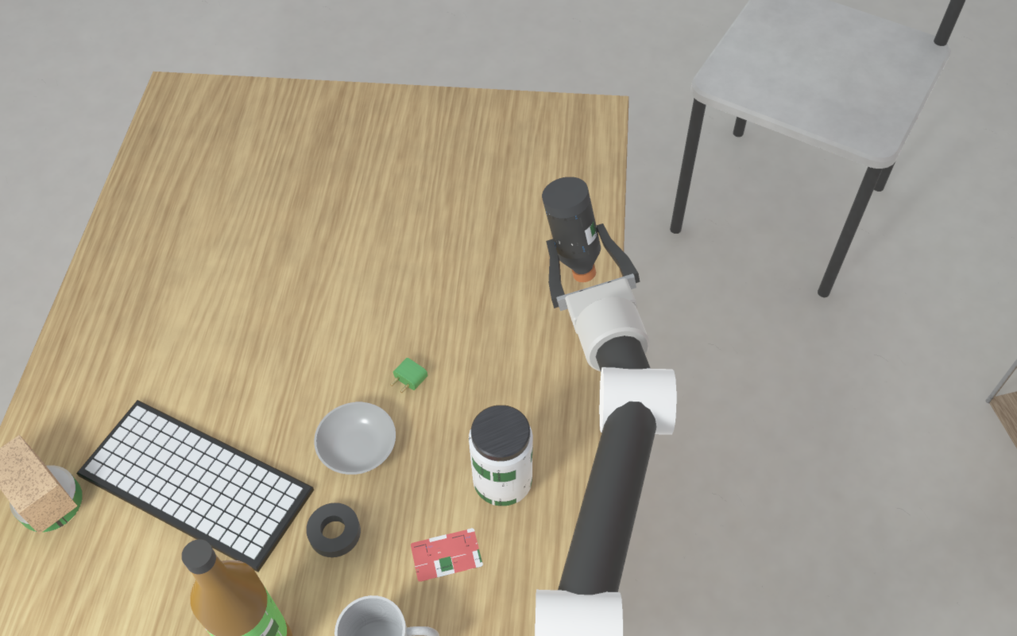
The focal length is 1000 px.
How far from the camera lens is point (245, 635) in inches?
43.28

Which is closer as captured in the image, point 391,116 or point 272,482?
point 272,482

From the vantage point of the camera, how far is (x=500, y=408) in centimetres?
126.0

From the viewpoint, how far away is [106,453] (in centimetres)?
137.5

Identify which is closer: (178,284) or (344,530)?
(344,530)

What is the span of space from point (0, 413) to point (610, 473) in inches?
67.68

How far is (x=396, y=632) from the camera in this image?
124.1 centimetres

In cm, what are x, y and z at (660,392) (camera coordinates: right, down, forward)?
(15.5, 7.6, 101.6)

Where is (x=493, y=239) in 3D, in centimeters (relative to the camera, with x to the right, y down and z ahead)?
(-2.5, -12.6, 160.2)

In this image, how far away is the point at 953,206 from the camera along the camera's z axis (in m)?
2.474

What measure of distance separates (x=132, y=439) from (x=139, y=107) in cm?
69.1

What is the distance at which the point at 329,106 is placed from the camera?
178.2cm

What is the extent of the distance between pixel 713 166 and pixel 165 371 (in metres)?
1.574

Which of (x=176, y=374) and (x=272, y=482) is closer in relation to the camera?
(x=272, y=482)

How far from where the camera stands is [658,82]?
9.001 ft

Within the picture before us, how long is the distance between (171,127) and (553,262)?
0.896 meters

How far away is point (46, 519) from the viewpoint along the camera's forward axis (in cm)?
128.1
